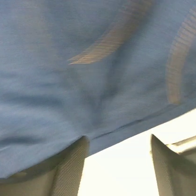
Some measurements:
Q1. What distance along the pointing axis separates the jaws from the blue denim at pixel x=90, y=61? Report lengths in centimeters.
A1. 10.1 centimeters.

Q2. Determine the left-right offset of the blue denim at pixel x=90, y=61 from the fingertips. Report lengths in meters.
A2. 0.033 meters left.

